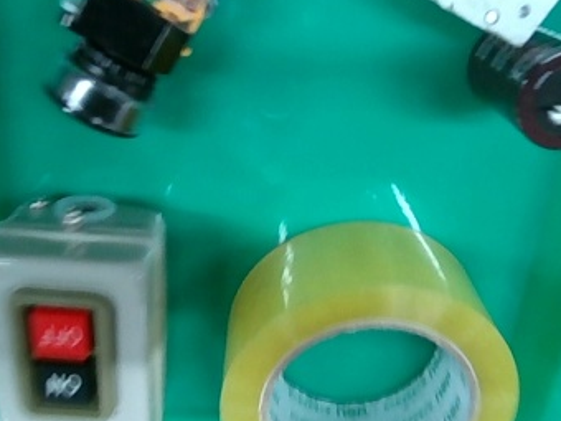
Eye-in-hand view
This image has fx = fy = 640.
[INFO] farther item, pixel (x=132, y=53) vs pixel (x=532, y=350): pixel (x=532, y=350)
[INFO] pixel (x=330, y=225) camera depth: 25 centimeters
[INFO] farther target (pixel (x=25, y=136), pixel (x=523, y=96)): pixel (x=25, y=136)
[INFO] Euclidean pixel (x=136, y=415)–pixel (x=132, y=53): 13 centimeters
